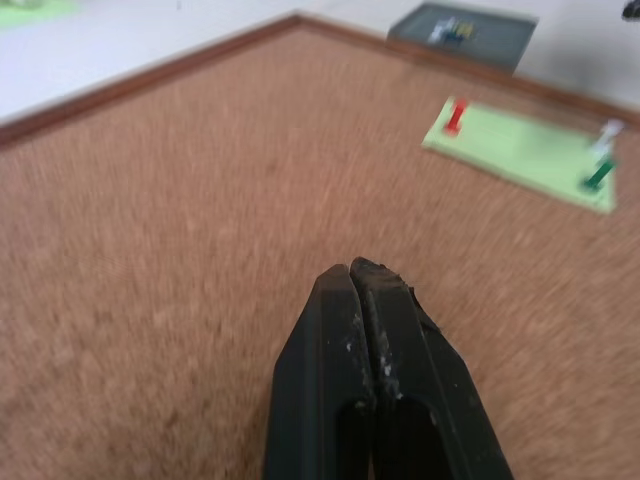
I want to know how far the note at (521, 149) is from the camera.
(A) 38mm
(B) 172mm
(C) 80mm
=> (B) 172mm
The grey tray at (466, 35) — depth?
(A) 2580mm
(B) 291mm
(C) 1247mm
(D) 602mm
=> (B) 291mm
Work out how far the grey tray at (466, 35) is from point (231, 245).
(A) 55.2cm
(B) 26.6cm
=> (B) 26.6cm
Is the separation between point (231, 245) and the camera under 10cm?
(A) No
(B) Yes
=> (A) No
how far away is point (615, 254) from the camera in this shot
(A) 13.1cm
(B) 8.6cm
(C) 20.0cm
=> (A) 13.1cm
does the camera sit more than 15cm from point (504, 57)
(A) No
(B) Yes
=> (B) Yes
